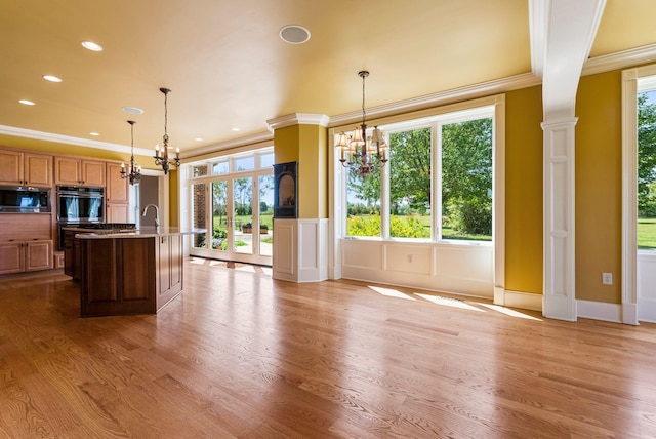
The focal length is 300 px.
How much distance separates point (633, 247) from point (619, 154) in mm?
1023

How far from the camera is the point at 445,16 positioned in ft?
8.68

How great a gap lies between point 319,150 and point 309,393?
4223mm

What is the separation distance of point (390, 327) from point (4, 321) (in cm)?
419

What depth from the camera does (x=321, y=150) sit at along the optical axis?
5.54 meters

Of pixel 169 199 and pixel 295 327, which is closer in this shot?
pixel 295 327

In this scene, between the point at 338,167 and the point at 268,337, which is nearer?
the point at 268,337

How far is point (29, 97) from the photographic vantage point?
441cm

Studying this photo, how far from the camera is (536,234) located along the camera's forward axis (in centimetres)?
382

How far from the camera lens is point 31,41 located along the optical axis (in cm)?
299

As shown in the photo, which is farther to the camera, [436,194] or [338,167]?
[338,167]

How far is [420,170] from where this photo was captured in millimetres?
4973

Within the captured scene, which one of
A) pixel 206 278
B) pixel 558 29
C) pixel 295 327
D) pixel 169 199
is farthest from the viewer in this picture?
pixel 169 199

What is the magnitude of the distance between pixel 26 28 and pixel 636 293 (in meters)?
6.63

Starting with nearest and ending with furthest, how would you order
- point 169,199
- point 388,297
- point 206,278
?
1. point 388,297
2. point 206,278
3. point 169,199

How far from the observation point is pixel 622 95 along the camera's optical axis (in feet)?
10.9

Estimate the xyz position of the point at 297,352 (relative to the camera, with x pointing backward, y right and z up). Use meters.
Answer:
(-2.62, -0.26, -1.14)

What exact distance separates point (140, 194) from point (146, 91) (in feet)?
19.1

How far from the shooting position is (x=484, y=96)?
4.21 metres

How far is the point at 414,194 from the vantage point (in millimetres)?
5023

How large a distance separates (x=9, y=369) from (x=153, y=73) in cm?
321

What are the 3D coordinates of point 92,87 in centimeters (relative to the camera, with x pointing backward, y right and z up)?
(-408, -315, 176)

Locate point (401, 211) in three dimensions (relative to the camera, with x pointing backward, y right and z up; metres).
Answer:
(-5.17, 1.24, 0.13)
